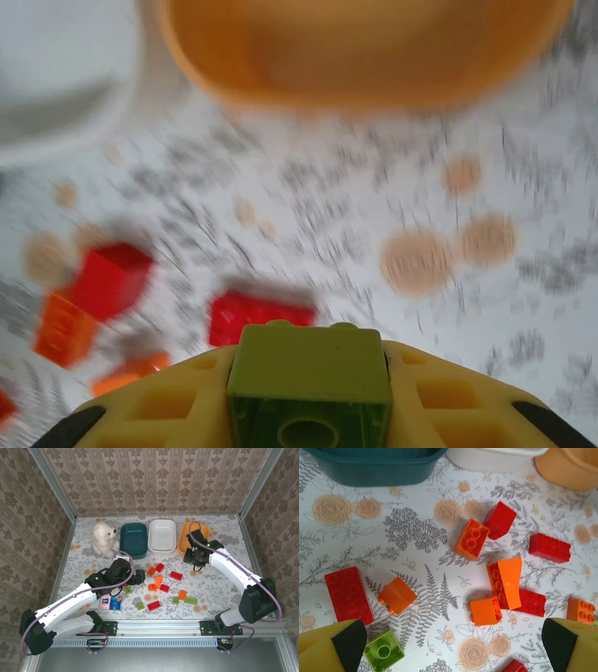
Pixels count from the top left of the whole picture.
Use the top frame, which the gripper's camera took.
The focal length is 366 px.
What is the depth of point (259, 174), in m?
0.22
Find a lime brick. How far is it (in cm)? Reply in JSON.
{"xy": [308, 369], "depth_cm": 7.3}
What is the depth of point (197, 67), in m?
0.16
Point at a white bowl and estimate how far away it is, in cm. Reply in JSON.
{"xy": [56, 65], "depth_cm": 24.3}
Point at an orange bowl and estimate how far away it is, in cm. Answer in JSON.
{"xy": [364, 47], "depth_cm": 20.0}
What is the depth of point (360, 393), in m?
0.07
